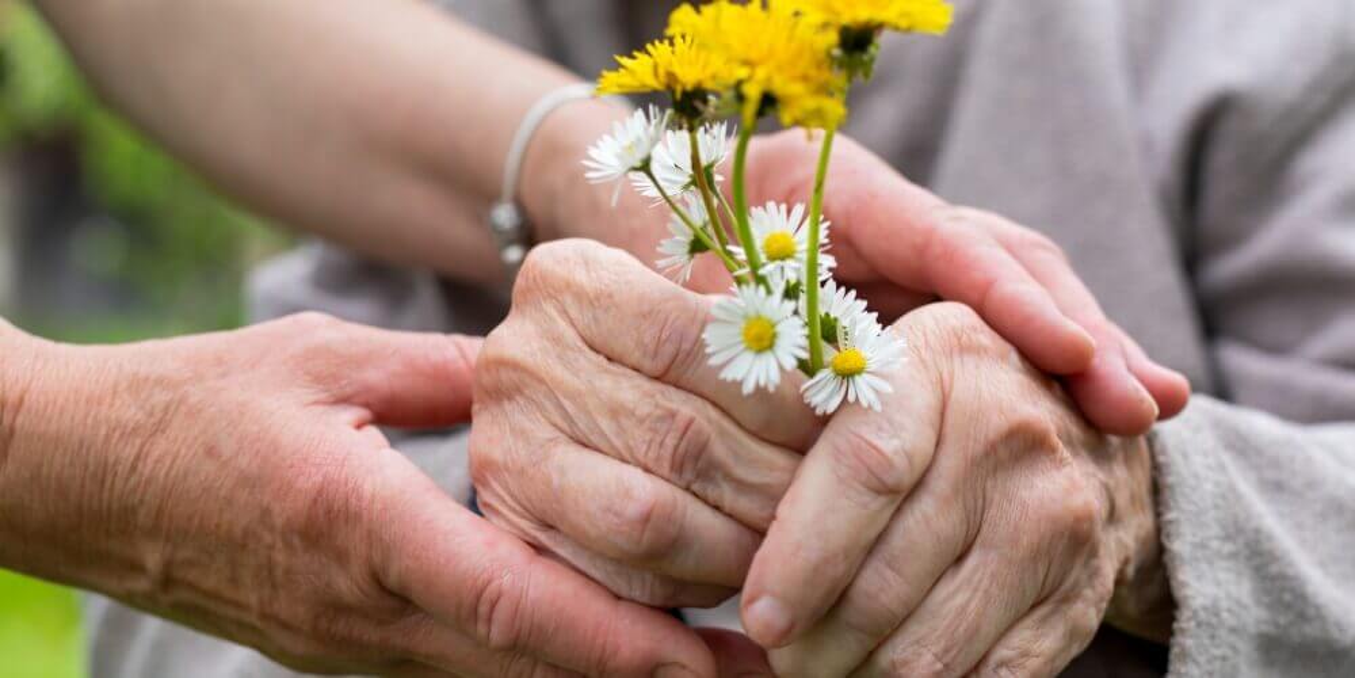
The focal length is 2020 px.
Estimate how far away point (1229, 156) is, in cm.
71.5
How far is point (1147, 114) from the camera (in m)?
0.731
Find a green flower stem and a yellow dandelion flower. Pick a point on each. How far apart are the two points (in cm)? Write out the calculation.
Green flower stem: pixel (813, 256), depth ≈ 48.8 cm
Yellow dandelion flower: pixel (670, 69), depth ≈ 47.5 cm
Gap across the image ≈ 5.6 cm
Depth gap = 48.8 − 47.5 = 1.3 cm
Distance = √(gap across the image² + depth gap²) = √(5.6² + 1.3²) = 5.7 cm
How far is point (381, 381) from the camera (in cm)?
60.3
